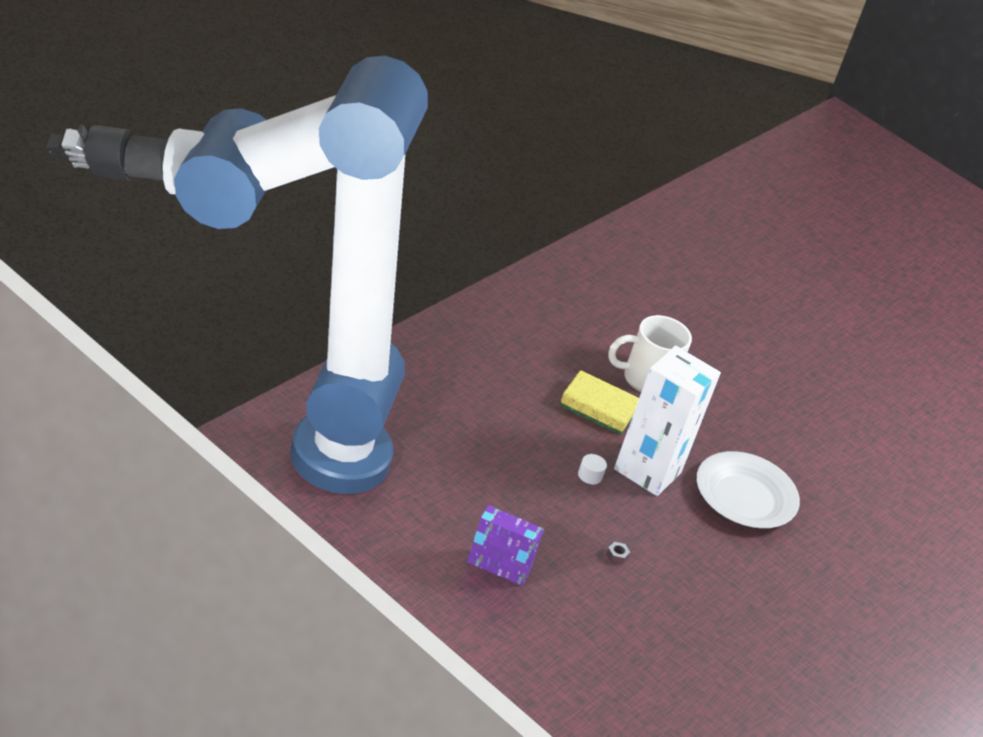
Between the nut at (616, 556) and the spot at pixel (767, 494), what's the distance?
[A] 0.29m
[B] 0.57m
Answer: [A]
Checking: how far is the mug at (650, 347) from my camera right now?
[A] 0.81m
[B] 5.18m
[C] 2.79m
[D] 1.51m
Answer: [C]
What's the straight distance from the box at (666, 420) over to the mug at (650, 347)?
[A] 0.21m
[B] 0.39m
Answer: [A]
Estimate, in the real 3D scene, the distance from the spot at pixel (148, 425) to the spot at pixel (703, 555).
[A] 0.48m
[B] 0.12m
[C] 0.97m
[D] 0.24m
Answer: [C]
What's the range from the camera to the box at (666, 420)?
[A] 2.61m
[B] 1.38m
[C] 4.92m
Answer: [A]
